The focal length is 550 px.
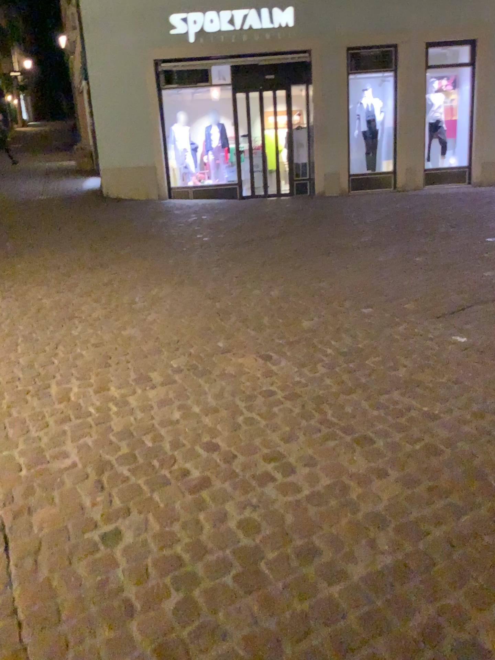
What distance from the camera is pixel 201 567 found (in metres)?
1.76

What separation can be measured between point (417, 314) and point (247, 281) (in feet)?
5.07

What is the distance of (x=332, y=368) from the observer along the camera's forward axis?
3189 mm

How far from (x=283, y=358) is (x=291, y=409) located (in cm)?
63

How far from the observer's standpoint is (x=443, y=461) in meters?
2.28

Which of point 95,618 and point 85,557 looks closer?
point 95,618

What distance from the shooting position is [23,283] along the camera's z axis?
15.8 ft

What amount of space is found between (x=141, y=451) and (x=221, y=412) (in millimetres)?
483

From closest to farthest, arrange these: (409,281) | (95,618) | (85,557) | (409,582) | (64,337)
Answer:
(95,618), (409,582), (85,557), (64,337), (409,281)

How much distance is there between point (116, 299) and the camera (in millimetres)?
4406

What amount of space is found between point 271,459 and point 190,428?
457mm

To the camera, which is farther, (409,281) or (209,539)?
(409,281)

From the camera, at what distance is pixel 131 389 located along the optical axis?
2.97 metres

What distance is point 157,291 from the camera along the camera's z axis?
15.1 feet

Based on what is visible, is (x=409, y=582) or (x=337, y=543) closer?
(x=409, y=582)

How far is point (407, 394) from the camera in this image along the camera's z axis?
288 cm

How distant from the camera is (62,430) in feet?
8.44

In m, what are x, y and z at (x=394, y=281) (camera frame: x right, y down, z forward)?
(1.31, -0.37, 4.82)

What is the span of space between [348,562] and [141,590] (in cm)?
66

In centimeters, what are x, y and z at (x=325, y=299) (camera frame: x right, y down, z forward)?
(63, -19, 438)

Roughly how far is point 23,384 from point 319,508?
72.6 inches

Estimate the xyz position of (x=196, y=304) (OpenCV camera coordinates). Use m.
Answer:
(-0.40, -0.15, 4.28)

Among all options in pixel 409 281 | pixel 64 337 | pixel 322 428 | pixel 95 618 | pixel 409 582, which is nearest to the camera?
pixel 95 618
